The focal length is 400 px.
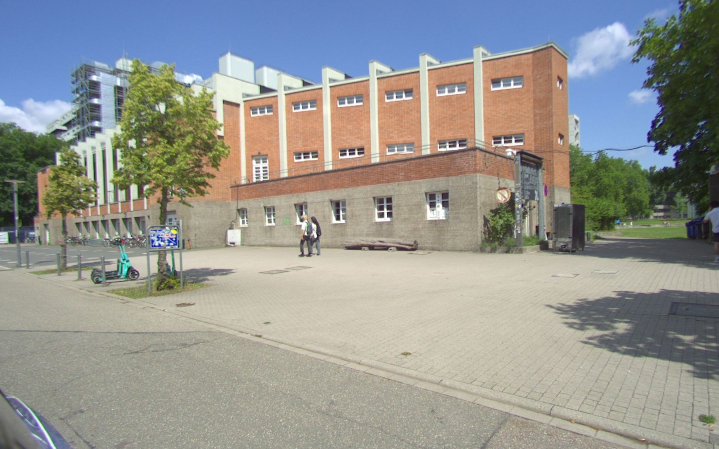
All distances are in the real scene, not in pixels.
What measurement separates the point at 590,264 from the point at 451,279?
15.1 ft

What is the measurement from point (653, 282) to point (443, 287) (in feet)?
13.7

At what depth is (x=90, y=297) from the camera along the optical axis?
31.6 feet

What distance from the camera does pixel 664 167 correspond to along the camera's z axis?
26.8 metres

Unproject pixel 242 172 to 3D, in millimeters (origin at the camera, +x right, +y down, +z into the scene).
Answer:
(-8287, -3532, 28475)

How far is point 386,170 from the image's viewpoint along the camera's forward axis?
19.0 metres

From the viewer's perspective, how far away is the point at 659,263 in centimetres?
1064

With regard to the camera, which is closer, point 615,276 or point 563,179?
point 615,276

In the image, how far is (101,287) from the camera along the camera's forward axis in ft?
37.0

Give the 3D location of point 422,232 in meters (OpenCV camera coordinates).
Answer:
(2.78, 0.32, 17.81)

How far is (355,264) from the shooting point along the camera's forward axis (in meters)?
14.4

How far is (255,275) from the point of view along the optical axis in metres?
12.3

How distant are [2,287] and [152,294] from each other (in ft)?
20.9

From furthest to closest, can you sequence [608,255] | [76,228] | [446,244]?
[76,228], [446,244], [608,255]

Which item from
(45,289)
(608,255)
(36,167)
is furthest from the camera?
(36,167)

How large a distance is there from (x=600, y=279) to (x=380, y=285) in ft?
16.1

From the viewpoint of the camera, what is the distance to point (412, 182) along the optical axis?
59.4 ft

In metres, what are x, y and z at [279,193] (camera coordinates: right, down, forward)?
(-4.77, -1.82, 24.26)

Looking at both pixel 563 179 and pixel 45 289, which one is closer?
pixel 45 289

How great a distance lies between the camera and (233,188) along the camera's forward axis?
27469 millimetres

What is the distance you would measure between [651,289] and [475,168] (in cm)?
936

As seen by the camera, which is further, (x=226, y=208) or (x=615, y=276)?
(x=226, y=208)

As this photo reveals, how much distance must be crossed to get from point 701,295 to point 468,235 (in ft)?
32.2
